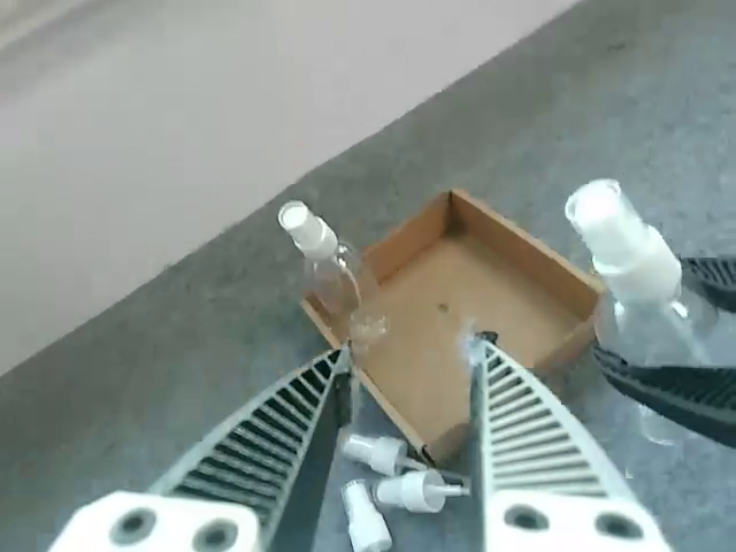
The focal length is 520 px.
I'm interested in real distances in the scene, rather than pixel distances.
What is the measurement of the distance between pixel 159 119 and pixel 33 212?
129 mm

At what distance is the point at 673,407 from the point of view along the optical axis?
0.166 metres

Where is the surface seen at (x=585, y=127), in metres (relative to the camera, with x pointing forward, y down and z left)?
(0.458, -0.130, -0.192)

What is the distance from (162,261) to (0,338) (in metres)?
0.159

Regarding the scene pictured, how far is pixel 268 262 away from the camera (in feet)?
1.590

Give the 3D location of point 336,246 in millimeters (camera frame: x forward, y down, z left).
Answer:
(318, -17, 19)

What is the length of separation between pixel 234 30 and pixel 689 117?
380 mm

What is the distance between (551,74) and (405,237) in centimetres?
24.9

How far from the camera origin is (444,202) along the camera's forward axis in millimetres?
414

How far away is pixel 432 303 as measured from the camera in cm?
39.9

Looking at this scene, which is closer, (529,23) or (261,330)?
(261,330)

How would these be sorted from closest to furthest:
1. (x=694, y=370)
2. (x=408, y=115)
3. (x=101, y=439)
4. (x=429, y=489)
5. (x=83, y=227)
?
1. (x=694, y=370)
2. (x=429, y=489)
3. (x=101, y=439)
4. (x=83, y=227)
5. (x=408, y=115)

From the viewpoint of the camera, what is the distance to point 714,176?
0.387 m

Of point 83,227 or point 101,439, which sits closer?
point 101,439

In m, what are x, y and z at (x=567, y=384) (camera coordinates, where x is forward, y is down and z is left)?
(0.333, 0.070, -0.128)

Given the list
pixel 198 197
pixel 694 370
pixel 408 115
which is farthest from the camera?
pixel 408 115

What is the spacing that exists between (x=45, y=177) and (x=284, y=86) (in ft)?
0.703

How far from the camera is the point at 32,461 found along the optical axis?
43.5 cm

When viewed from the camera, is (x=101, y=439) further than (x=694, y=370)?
Yes

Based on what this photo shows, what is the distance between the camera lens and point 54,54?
1.228 ft

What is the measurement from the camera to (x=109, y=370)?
0.466 m

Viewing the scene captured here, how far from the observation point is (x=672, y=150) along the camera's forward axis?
1.358 feet

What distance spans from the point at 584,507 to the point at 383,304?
33.0 centimetres
